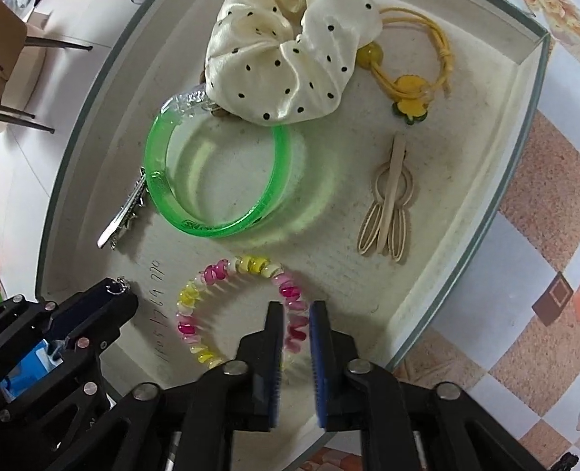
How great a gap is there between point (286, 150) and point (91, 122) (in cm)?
13.0

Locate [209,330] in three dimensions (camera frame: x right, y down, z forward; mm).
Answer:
(-43, 50, 147)

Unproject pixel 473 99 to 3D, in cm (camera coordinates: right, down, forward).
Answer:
(8.7, -6.5, 10.8)

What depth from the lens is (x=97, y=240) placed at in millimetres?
170

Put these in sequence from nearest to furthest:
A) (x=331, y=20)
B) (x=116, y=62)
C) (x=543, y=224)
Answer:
1. (x=331, y=20)
2. (x=543, y=224)
3. (x=116, y=62)

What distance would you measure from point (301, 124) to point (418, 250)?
0.08 metres

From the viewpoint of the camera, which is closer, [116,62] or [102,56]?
[116,62]

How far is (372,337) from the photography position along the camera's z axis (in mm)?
127

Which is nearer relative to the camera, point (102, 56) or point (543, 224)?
point (543, 224)

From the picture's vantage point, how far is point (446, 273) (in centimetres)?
9.4

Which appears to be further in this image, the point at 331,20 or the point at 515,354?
the point at 515,354

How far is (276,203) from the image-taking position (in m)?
0.13

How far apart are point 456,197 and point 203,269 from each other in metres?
0.13

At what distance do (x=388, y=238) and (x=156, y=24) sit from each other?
18.7cm

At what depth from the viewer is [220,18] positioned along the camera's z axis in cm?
10.6

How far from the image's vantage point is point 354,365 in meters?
0.08

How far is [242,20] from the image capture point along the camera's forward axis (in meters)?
0.09

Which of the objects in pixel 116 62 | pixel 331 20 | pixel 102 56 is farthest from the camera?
pixel 102 56

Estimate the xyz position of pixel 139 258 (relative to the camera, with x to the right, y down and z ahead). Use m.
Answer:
(-0.090, 0.014, 0.159)

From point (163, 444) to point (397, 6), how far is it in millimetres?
204

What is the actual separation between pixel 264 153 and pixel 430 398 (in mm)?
120

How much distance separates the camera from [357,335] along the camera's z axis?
129 millimetres

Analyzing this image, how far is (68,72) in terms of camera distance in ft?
3.24
